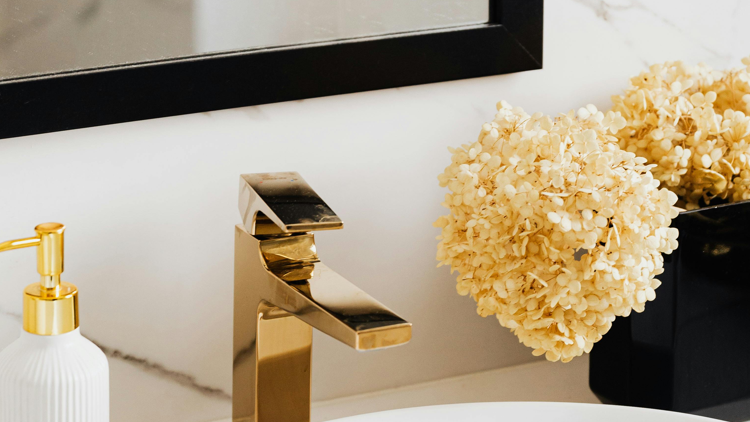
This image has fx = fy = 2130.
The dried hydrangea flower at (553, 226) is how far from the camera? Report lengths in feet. approximately 4.4 feet
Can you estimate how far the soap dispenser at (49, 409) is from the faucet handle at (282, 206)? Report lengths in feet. approximately 0.6 feet
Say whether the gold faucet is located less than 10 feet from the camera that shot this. yes
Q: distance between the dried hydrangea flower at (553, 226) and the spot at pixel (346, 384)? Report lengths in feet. approximately 0.8 feet
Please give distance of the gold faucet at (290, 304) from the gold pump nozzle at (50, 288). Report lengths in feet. approximately 0.5 feet
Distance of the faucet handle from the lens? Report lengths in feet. approximately 4.3 feet
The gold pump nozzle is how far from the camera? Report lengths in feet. approximately 4.1 feet
